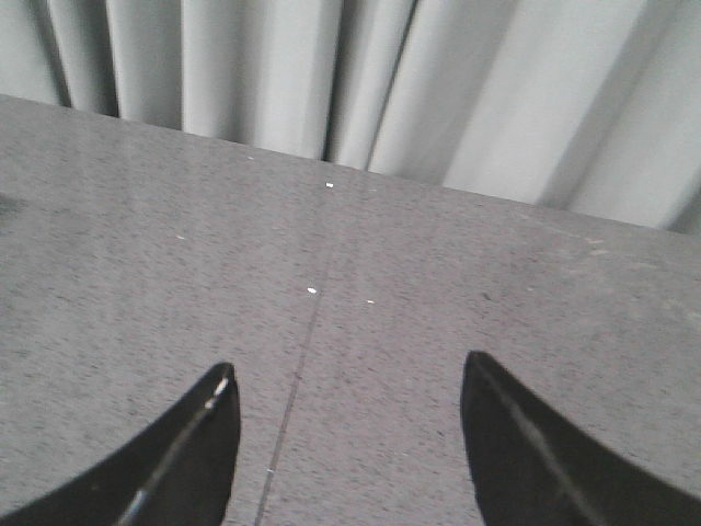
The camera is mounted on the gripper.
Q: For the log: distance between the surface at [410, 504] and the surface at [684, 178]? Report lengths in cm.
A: 53.1
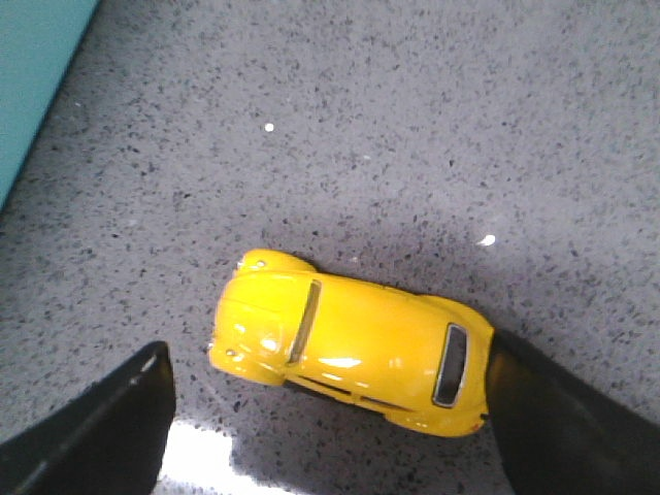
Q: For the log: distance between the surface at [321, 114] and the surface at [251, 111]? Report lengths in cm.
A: 3.2
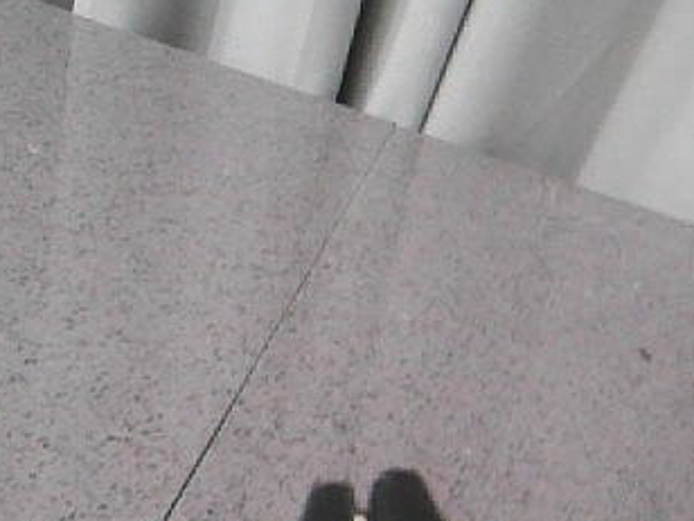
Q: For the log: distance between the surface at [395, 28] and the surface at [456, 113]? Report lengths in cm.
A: 6.8
